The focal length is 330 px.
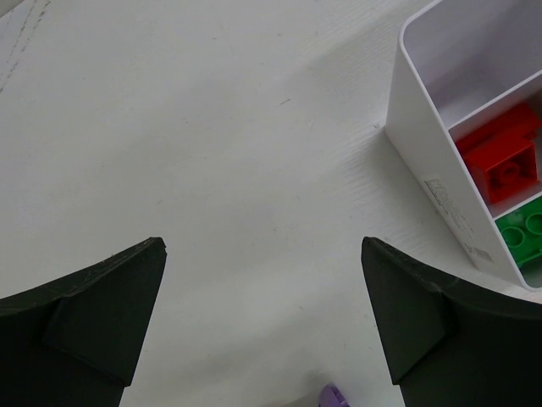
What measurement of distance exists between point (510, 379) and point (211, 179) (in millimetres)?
272

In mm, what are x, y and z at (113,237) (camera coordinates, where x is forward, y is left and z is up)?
(325, 158, -29)

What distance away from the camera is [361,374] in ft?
0.86

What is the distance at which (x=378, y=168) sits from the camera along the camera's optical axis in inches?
10.73

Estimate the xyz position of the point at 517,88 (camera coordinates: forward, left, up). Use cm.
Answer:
(15.3, -11.4, 5.6)

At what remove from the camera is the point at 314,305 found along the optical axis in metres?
0.28

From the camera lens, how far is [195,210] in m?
0.31

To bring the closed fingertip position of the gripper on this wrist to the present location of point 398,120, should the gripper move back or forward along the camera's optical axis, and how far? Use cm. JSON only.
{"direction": "forward", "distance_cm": 6.8}

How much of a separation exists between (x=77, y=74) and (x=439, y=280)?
402mm

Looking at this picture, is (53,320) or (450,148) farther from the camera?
(450,148)

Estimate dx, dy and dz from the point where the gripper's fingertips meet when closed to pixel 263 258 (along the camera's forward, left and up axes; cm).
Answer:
(13.9, 0.3, -2.7)

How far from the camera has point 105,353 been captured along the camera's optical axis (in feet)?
0.33

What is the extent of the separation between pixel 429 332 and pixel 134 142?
1.044 feet

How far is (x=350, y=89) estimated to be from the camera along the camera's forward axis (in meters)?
0.28

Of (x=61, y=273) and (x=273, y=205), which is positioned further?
(x=61, y=273)

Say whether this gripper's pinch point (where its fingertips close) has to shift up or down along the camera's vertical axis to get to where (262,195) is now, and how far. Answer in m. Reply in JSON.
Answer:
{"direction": "up", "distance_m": 0.027}

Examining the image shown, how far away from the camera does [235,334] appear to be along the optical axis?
28.8 centimetres

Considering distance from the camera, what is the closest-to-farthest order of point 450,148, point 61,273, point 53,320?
point 53,320, point 450,148, point 61,273

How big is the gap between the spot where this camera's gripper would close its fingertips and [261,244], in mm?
141

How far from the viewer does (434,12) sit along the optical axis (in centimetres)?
14.7

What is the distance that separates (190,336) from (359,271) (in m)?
0.16

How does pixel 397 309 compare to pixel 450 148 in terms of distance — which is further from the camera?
pixel 450 148

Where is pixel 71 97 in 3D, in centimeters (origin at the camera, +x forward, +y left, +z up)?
(35.2, 21.7, 11.9)

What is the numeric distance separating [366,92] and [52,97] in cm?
33.2

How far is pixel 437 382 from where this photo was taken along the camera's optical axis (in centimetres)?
8.2

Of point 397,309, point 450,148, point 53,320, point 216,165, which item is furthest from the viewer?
point 216,165

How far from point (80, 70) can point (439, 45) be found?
351 millimetres
